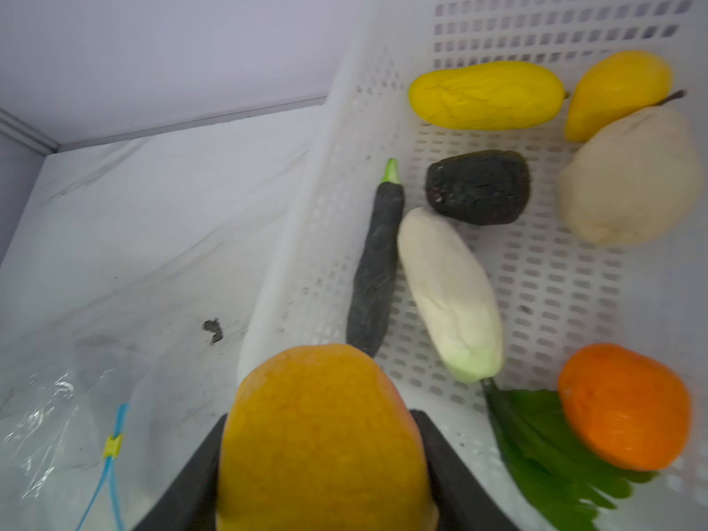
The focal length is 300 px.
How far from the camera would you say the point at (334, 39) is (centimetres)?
32.2 cm
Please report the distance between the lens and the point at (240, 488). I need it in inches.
2.5 in
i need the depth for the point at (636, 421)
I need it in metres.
0.169 m
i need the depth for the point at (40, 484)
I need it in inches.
12.8 in
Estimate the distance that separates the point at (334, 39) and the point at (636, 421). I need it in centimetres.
38.1 cm
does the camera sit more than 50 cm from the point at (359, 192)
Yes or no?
No
